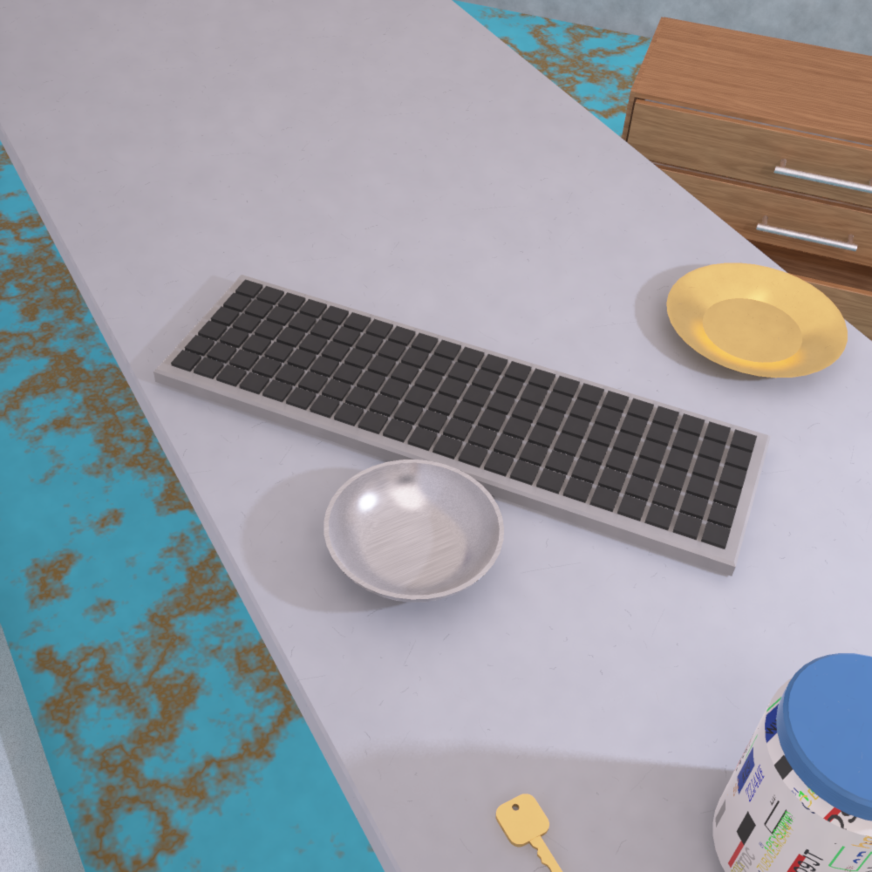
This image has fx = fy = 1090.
[request] Estimate the camera's range to the key at 527,827. In centimetres, please.
[reply] Approximately 58 centimeters
[request] How far away from the viewer does point 438,396 sit (centimetres)?
[reply] Approximately 79 centimeters
[request] What is the depth value of the plate at 757,320 (centimetres)?
[reply] Approximately 89 centimeters
[request] Does point 661,427 or point 462,659 sit farther from the camera?
[reply] Point 661,427
